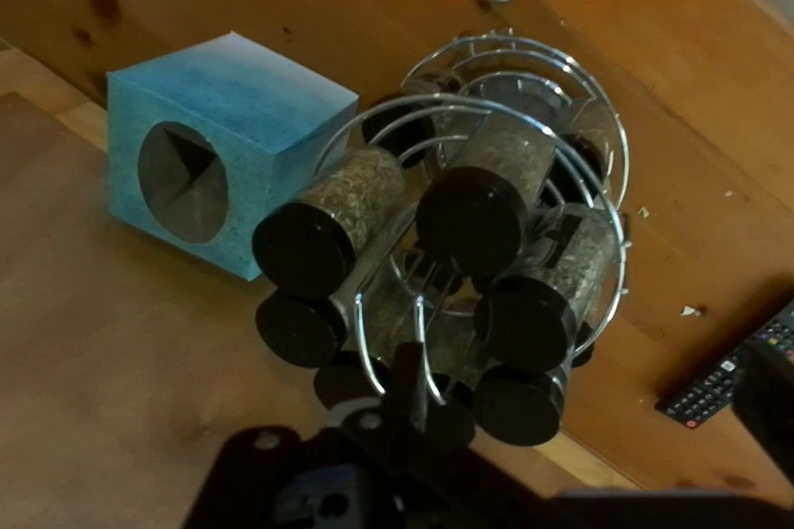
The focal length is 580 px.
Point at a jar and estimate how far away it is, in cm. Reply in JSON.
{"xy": [314, 235], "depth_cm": 24.7}
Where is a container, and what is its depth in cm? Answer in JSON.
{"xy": [534, 304], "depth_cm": 23.9}
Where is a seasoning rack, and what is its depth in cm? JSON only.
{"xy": [496, 46], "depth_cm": 39.7}
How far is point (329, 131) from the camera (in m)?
0.407
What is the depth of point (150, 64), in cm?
36.5
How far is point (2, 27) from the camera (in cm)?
48.2
